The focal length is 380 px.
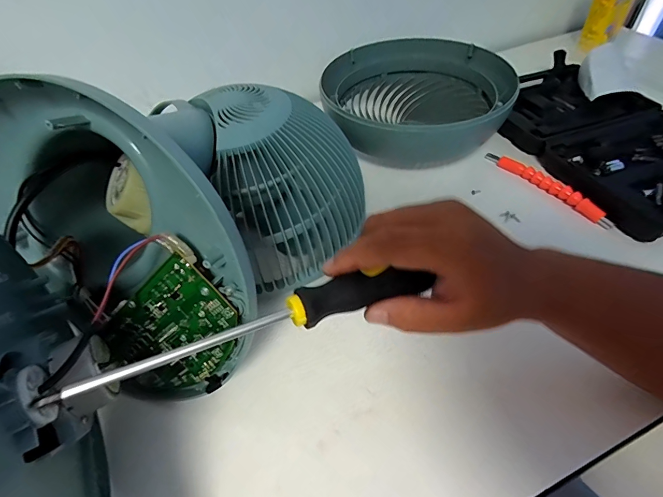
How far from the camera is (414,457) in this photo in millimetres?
282

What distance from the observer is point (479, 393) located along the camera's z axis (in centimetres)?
30.5

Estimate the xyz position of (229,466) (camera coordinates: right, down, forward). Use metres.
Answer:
(-0.078, 0.166, 0.289)

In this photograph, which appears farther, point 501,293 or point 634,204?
point 634,204

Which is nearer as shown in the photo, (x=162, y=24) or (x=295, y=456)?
(x=295, y=456)

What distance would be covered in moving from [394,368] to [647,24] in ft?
4.65

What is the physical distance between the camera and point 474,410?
299mm

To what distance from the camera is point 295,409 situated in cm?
31.1

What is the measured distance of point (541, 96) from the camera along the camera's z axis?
23.44 inches

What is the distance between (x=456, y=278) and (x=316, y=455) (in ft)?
0.60

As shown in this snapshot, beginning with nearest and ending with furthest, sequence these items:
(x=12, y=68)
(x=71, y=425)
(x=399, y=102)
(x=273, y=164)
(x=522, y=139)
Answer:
(x=71, y=425)
(x=273, y=164)
(x=522, y=139)
(x=399, y=102)
(x=12, y=68)

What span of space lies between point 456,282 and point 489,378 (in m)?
0.15

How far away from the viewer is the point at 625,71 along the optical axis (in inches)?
24.69

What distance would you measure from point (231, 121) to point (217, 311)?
0.17 m

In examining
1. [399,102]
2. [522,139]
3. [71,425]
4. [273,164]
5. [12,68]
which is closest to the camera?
[71,425]

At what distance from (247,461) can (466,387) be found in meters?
0.18

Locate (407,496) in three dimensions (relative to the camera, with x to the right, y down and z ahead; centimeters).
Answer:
(5.4, 17.5, 26.8)

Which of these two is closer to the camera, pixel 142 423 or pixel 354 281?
pixel 354 281

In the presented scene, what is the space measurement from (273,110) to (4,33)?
80.5 centimetres

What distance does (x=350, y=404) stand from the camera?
30.9cm

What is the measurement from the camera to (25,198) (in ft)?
0.96

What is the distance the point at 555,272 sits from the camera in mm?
232

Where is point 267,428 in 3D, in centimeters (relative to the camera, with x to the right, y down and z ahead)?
(-5.1, 14.4, 30.2)
